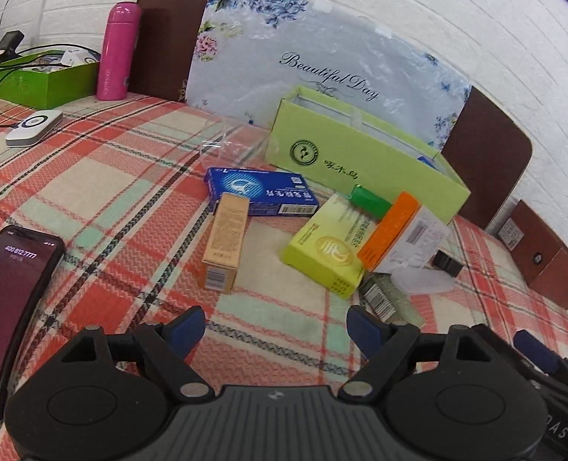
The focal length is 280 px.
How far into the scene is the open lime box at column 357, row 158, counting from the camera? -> approximately 32.3 centimetres
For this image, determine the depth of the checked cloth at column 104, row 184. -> approximately 22.4 centimetres
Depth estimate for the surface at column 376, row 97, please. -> approximately 41.2 centimetres
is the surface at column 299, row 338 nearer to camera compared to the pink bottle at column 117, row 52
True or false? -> true
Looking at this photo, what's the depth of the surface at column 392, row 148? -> approximately 30.5 centimetres
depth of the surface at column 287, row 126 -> approximately 31.6 centimetres
